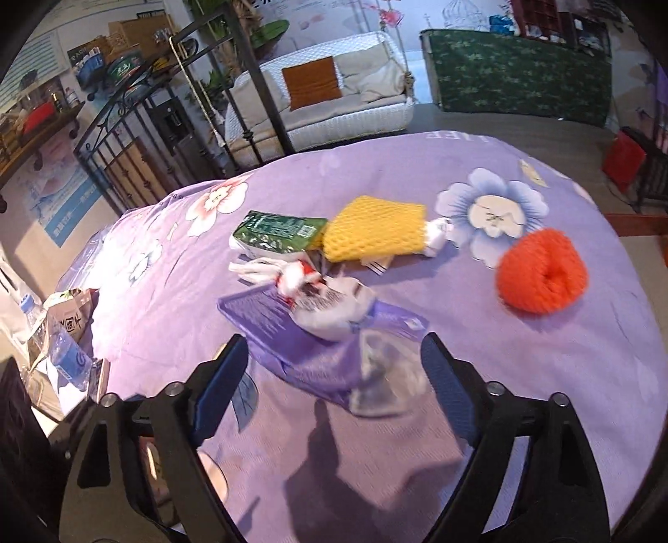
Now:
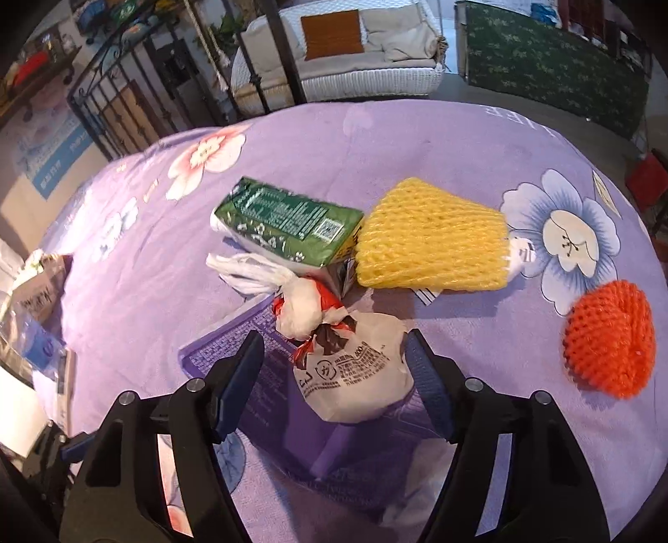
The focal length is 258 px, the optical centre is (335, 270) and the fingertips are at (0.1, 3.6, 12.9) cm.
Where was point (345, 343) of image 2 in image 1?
[319, 291]
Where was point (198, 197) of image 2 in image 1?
[214, 232]
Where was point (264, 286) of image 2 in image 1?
[269, 275]
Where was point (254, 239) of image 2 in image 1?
[262, 246]
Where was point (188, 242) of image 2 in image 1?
[210, 264]
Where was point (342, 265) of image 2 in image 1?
[318, 254]
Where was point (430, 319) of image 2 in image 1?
[385, 283]
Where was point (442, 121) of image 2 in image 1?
[391, 151]
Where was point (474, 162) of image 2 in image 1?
[414, 177]
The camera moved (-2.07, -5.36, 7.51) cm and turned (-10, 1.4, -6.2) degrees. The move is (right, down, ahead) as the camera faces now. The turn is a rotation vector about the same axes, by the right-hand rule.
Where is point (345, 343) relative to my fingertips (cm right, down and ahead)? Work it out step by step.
Match in image 1: (319, 291)
Lens distortion: small
Corrected for the turn = (319, 291) rotated by (10, -1.4, 6.2) degrees = (313, 244)
Disparity in y = 244 - 343 = -99 px
Pixels from centre = 244 - 270 = -26 px
Depth = (focal length * move down - pixels from centre * move ahead) / disparity = (258 * (-5.36) - (-26) * 7.51) / (-99) = (-1382.88 - (-195.26)) / (-99) = -1187.62 / (-99) = 12.0 cm
Right of the camera = (x - centre x) * depth / focal length = (345 - 335) * 12.0 / 258 = 0.5 cm
Down from the camera = (y - centre y) * depth / focal length = (343 - 270) * 12.0 / 258 = 3.4 cm
Offset = (right, down, depth) - fingertips = (0.5, 3.4, 12.0) - (0.1, 3.6, 12.9) = (0.4, -0.2, -0.9) cm
Between the fingers? yes
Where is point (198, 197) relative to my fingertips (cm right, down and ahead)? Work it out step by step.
Match in image 1: (214, 232)
Lens distortion: too large to triangulate
Depth by eye: about 26.2 cm
Right of the camera: about -16.1 cm
Down from the camera: about -8.5 cm
Offset = (right, down, depth) - fingertips = (-16.1, -8.5, 26.2) - (0.1, 3.6, 12.9) = (-16.2, -12.1, 13.3) cm
Between the fingers? no
